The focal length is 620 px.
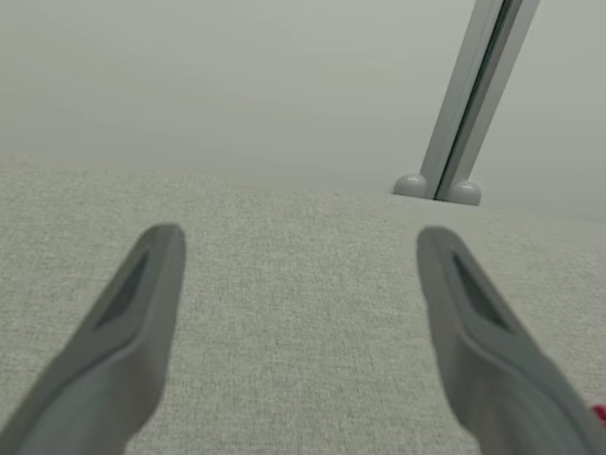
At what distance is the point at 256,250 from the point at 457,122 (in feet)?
1.47

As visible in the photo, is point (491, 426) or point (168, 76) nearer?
point (491, 426)

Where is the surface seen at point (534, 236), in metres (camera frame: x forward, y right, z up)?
(0.417, 0.158, -0.006)

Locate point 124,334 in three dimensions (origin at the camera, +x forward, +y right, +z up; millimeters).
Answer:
(81, -23, -14)

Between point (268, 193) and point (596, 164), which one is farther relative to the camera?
point (596, 164)

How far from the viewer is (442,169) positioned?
2.450ft

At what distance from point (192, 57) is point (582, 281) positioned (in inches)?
18.01

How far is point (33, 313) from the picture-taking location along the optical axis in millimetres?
274

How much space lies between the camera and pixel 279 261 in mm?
338

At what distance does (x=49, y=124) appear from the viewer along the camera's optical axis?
690 millimetres

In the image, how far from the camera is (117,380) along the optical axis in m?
0.08

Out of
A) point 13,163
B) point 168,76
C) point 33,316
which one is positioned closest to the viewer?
point 33,316

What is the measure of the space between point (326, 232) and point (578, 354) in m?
0.15

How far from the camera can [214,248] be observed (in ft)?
1.11

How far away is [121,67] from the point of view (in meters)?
0.66

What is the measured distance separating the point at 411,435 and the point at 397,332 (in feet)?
0.20

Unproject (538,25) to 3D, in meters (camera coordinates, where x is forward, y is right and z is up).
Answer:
(0.652, 0.255, 0.219)

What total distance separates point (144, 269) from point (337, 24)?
0.59 meters

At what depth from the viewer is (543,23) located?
65.1 cm

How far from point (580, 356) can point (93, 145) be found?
0.57 meters

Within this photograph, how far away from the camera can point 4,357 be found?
0.823ft

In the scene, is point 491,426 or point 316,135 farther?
point 316,135

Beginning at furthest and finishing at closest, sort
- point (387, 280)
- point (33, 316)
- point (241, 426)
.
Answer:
point (387, 280), point (33, 316), point (241, 426)
